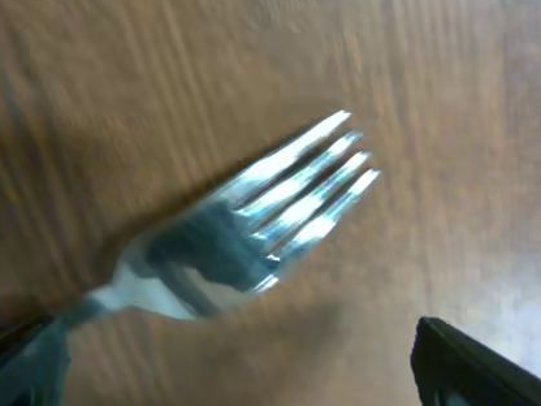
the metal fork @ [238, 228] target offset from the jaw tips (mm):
1 to the right; 18 up; 18 forward
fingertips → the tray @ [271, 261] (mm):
not in this picture
